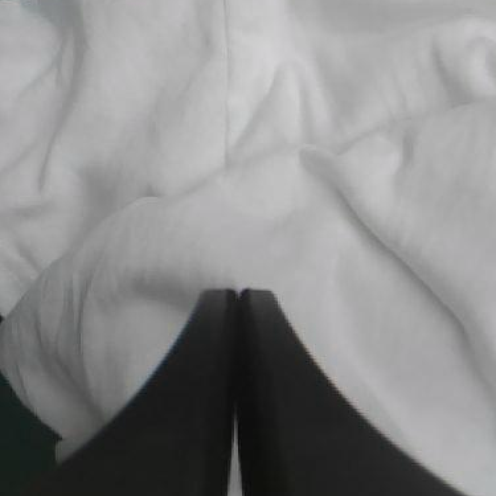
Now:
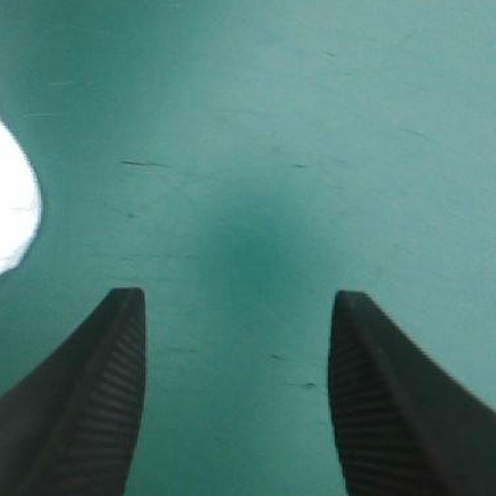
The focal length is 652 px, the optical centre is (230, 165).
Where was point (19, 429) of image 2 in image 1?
on the gripper
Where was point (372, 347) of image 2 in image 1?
on the gripper
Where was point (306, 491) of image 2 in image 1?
out of view
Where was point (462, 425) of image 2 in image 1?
on the gripper
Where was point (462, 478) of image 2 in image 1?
on the gripper
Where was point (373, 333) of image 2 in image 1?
on the gripper
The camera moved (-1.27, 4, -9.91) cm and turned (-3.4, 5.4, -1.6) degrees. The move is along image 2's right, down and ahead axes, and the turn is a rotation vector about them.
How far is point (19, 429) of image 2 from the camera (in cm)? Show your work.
In image 1: it moves with the camera, so can't triangulate
Depth ≈ 7.5 cm
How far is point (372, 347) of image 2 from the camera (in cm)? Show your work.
In image 1: it moves with the camera, so can't triangulate
Depth ≈ 9.6 cm
